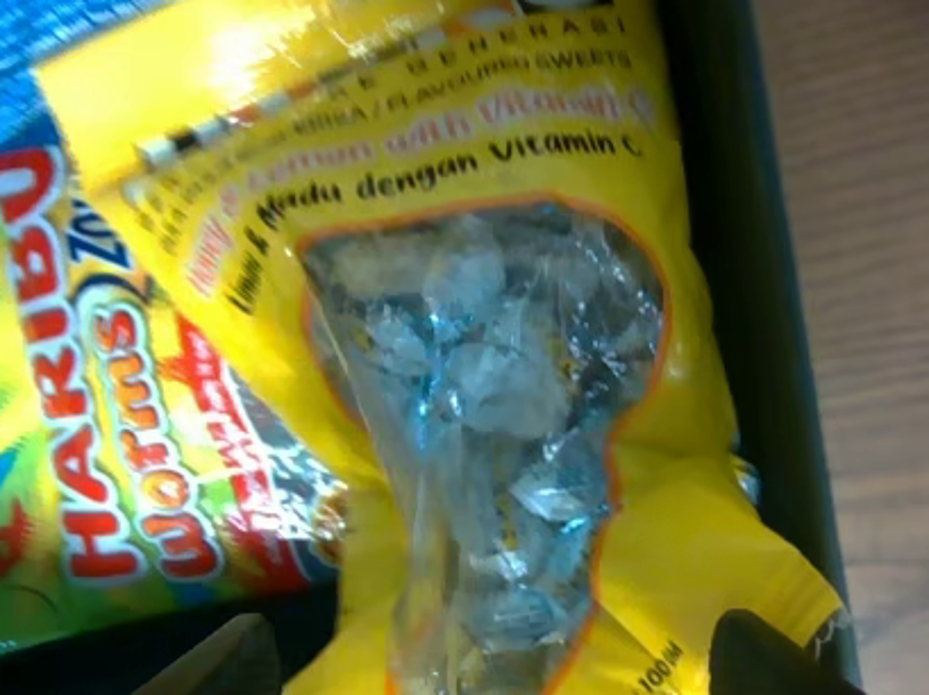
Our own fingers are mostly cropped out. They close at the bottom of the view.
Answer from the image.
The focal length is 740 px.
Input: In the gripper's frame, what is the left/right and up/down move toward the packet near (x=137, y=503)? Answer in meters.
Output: It's 0.083 meters left and 0.023 meters down in the gripper's frame.
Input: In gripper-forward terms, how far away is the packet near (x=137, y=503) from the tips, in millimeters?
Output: Close to 75 millimeters.
